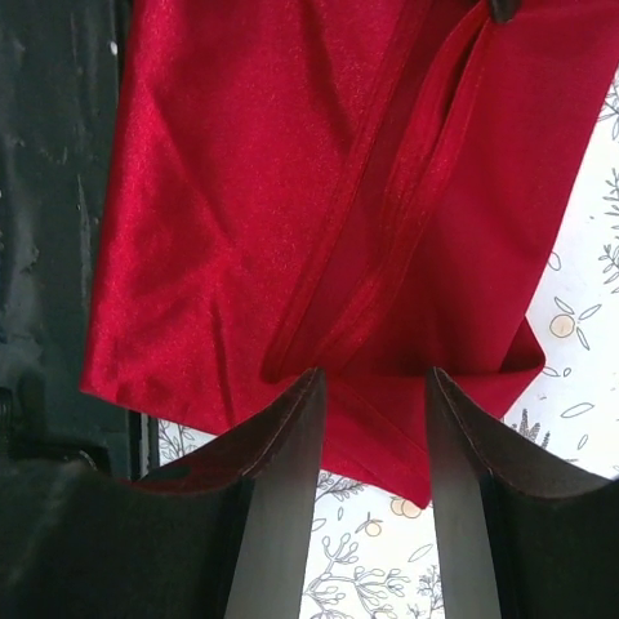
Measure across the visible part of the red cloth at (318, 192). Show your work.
Real span ≈ 16.6 cm
Edges: (116, 136), (547, 256)
Apparent span = sqrt((547 - 116)^2 + (256 - 136)^2) = 447 px
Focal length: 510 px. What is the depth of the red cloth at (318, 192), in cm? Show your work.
Distance from the camera = focal length * real span / apparent span = 510 * 16.6 / 447 = 18.9 cm
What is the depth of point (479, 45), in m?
0.17
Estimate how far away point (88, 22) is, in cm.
19.7
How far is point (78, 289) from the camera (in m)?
0.22
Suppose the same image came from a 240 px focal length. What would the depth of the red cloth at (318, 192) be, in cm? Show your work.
Distance from the camera = focal length * real span / apparent span = 240 * 16.6 / 447 = 8.9 cm
